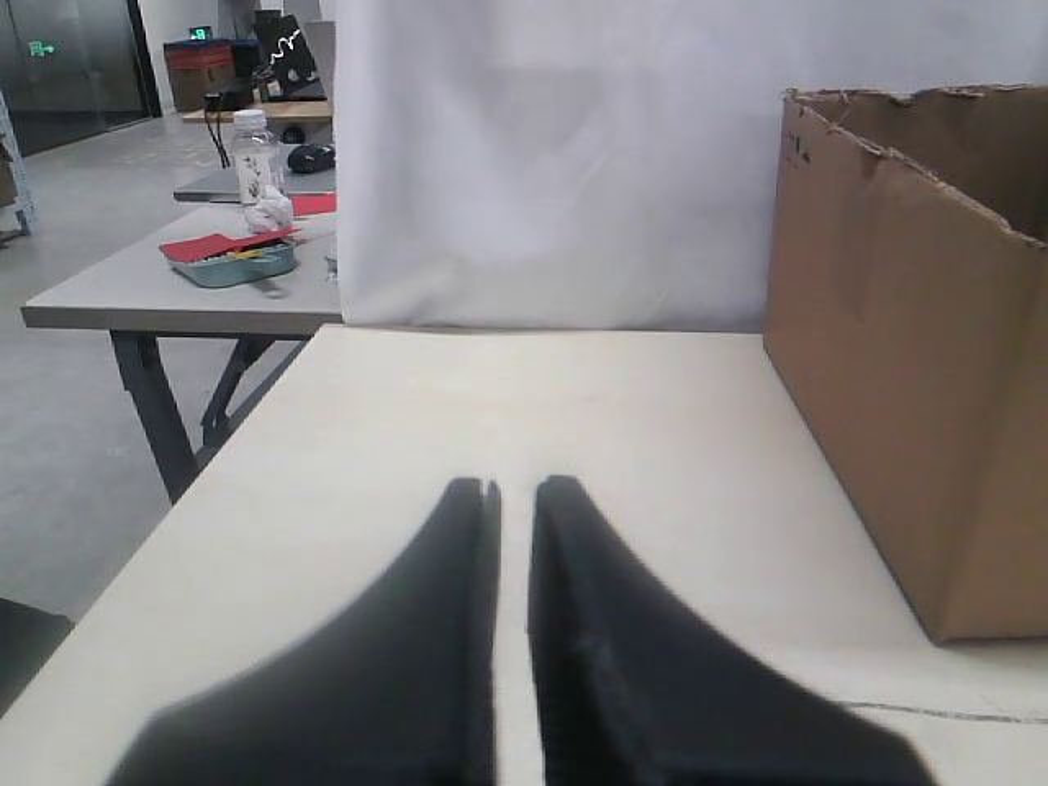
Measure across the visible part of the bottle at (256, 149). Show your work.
Physical span ≈ 12.4 cm
Endpoints: (249, 110), (264, 189)
Span in the image = √((264 - 249)² + (189 - 110)²) = 80 px
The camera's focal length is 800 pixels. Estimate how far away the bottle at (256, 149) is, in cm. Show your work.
Depth = focal length × physical span / span in the image = 800 × 12.4 / 80 = 124.0 cm
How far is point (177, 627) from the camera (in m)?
0.430
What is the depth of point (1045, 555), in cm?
36.3
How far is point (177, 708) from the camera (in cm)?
38.1
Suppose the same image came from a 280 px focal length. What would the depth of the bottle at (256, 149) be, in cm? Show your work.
Depth = focal length × physical span / span in the image = 280 × 12.4 / 80 = 43.4 cm
